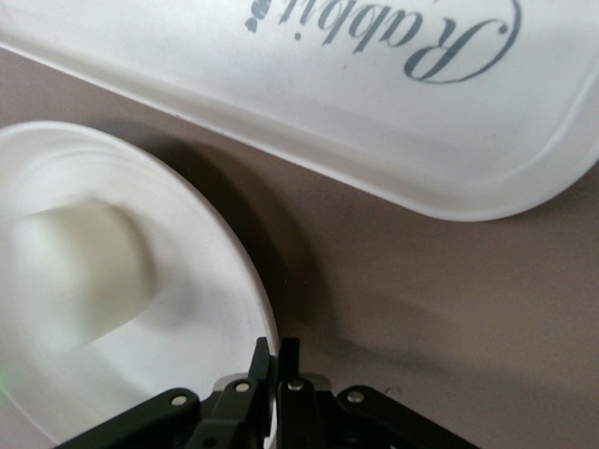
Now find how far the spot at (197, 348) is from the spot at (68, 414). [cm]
8.5

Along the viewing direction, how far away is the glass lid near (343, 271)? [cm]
can't see any glass lid

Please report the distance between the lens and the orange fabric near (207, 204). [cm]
orange fabric not visible

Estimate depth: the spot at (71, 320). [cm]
15.0

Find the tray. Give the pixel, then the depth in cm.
(356, 103), 12.1 centimetres

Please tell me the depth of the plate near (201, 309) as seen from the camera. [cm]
17.8

